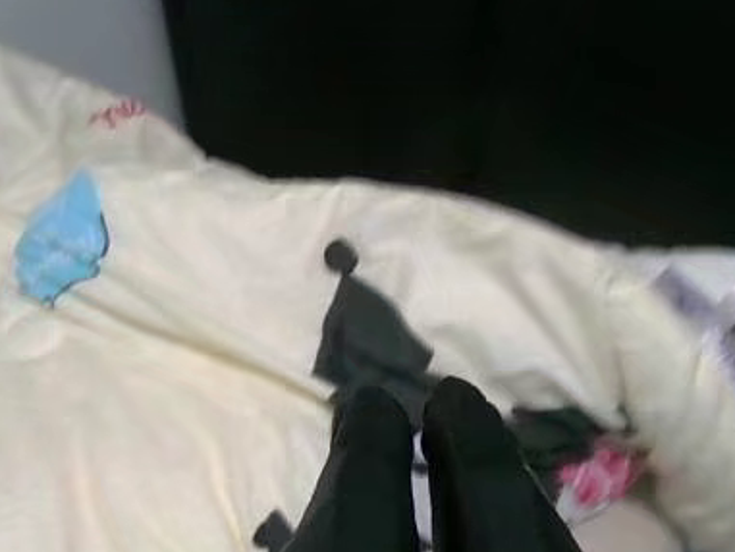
What is the distance between the camera and point (400, 390)?
=> 39.5 cm
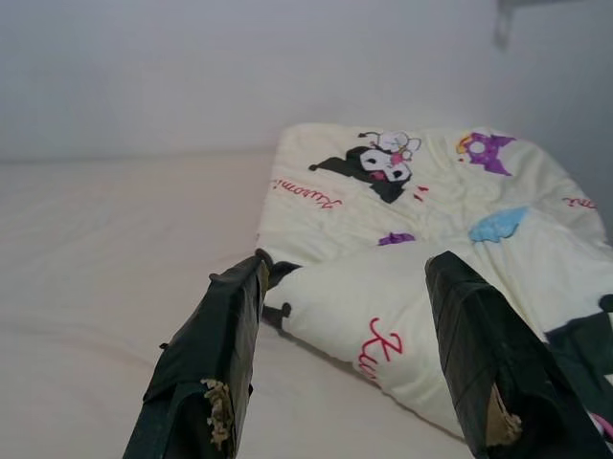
What is the distance between the camera and point (510, 176)?
=> 74.3 cm
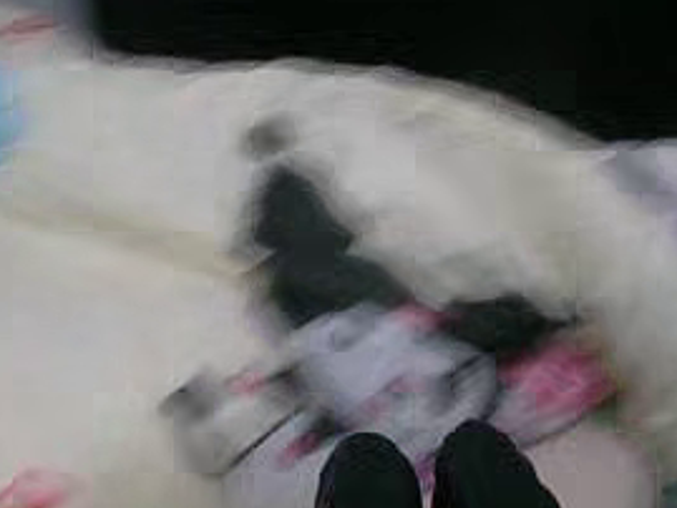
What is the distance between the camera and point (16, 406)?
=> 42.2 cm
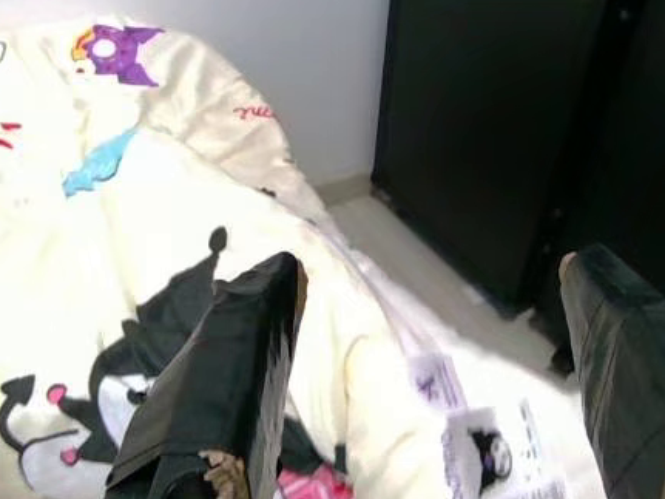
What is the distance between the camera and point (472, 390)?
=> 41.1 cm
